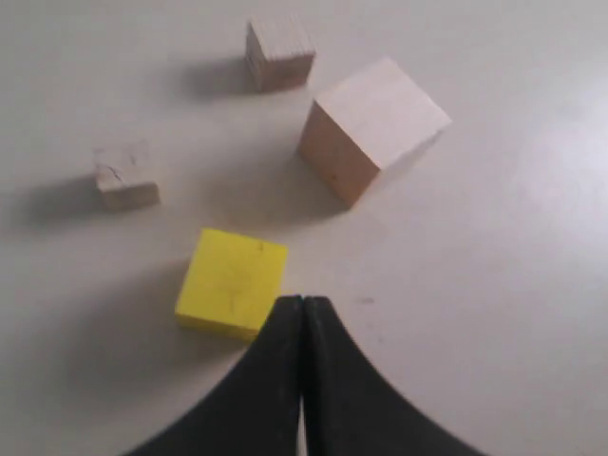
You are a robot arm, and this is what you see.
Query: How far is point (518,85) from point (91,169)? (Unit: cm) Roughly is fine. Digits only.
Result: 43
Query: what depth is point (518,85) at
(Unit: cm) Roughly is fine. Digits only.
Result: 51
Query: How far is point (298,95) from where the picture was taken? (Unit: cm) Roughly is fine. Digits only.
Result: 45
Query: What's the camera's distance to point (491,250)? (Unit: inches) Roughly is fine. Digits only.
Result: 16
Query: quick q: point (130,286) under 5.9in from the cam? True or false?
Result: False
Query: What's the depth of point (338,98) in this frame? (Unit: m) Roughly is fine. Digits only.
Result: 0.34
